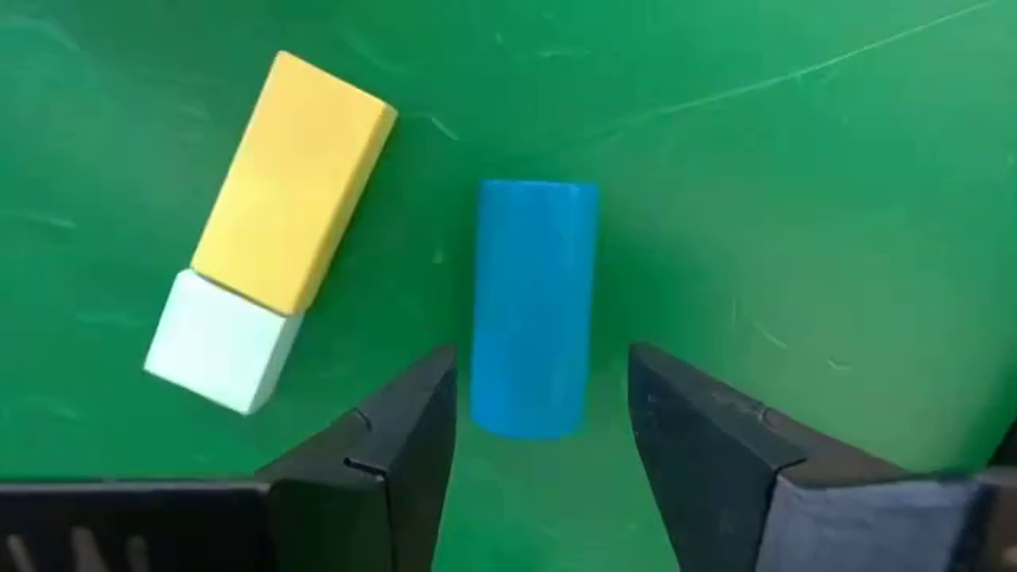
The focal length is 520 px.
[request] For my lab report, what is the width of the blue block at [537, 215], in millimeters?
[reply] 29 millimeters.
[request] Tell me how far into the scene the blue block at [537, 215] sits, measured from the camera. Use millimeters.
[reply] 122 millimeters.
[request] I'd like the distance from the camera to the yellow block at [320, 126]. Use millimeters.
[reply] 133 millimeters.
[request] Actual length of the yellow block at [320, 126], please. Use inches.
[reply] 2.4 inches.
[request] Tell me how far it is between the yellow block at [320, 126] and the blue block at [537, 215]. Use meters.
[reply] 0.061 meters.
